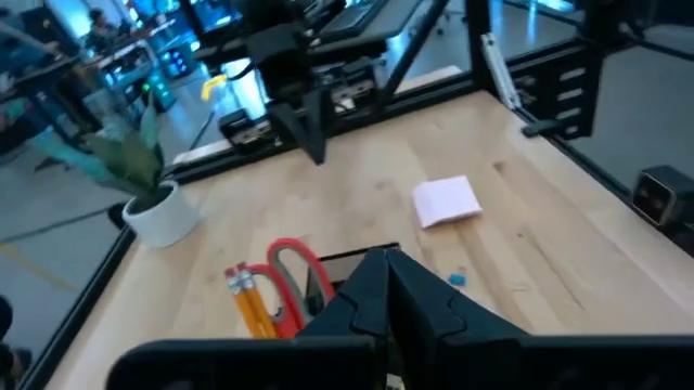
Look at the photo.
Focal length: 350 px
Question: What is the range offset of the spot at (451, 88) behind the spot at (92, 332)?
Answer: Roughly 241 mm

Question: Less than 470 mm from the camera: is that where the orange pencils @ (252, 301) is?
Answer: Yes

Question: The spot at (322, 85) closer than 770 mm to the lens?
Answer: Yes

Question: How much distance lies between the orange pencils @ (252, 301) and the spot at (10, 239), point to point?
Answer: Roughly 4176 mm

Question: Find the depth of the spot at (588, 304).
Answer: Roughly 319 mm

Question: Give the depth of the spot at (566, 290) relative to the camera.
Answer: Roughly 335 mm

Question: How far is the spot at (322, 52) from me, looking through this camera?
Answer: Roughly 1094 mm

